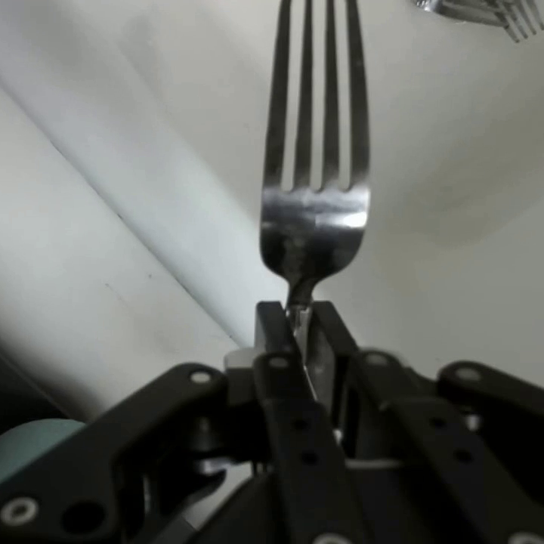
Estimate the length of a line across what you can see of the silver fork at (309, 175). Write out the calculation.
Physical size ≈ 2.9 cm
Opposite edges: (263, 174), (365, 178)
Size in pixels = √((365 - 263)² + (178 - 174)²) = 102 px
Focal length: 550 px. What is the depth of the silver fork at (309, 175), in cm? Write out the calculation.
Distance = focal length · physical size / size in pixels = 550 · 2.9 / 102 = 15.6 cm
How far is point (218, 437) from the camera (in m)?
0.121
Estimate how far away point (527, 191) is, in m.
0.369
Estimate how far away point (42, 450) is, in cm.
25.0
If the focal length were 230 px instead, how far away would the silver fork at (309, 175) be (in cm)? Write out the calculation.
Distance = focal length · physical size / size in pixels = 230 · 2.9 / 102 = 6.5 cm
